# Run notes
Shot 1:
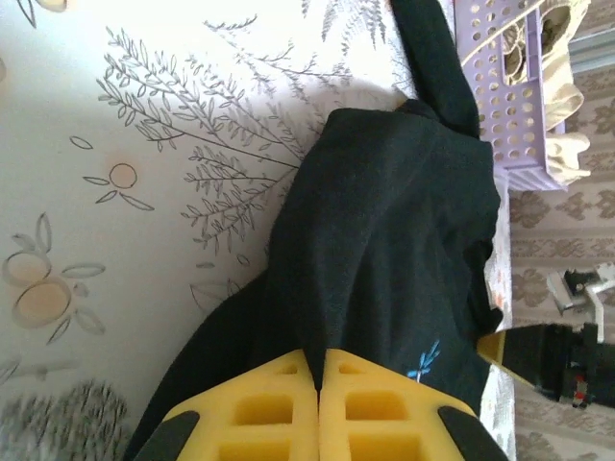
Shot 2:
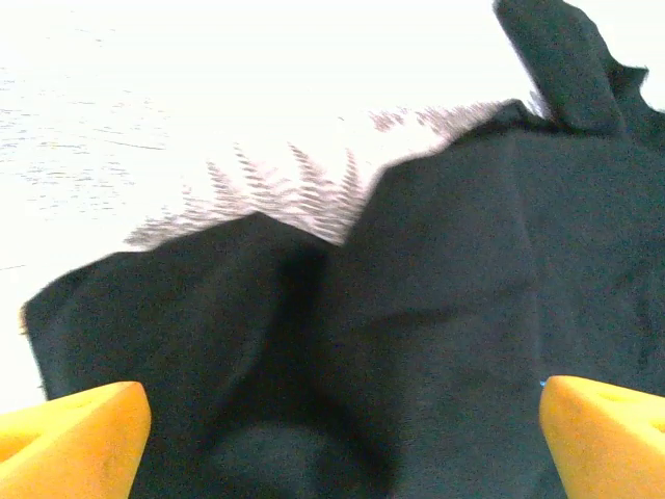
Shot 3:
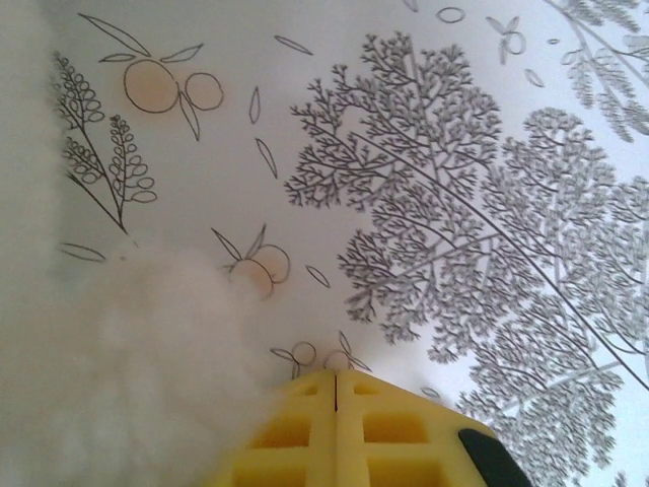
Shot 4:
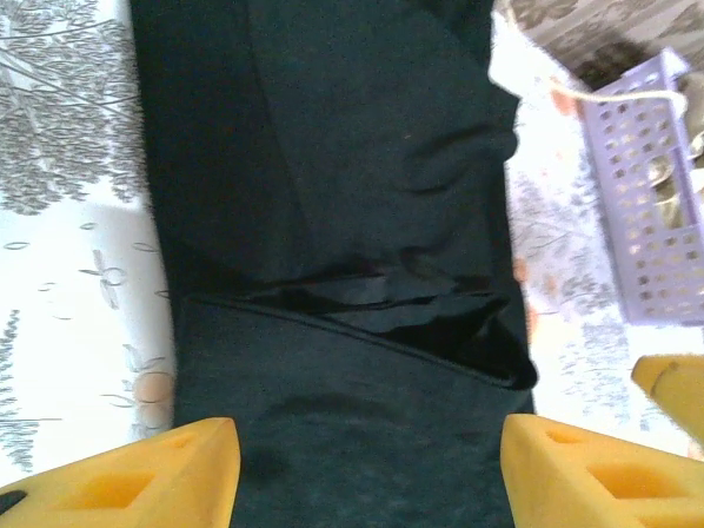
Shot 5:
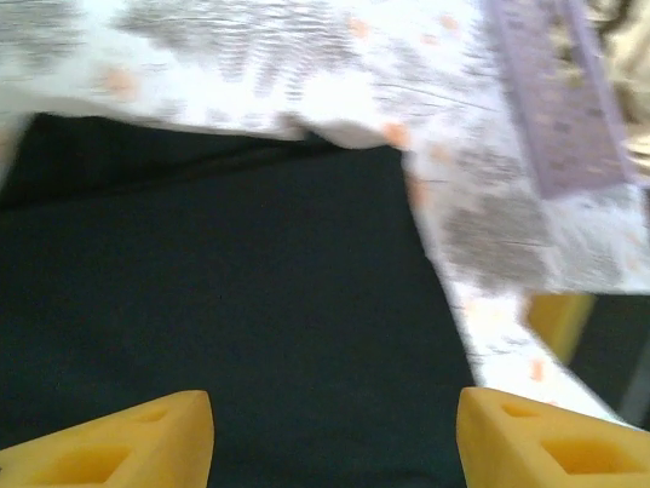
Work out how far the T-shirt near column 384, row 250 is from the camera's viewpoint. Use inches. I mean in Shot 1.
9 inches
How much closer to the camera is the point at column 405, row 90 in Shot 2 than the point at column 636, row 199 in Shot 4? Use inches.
5 inches
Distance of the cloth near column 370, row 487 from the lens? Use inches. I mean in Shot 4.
8 inches
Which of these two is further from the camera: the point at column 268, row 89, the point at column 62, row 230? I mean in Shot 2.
the point at column 268, row 89
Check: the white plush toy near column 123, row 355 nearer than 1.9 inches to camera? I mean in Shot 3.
no
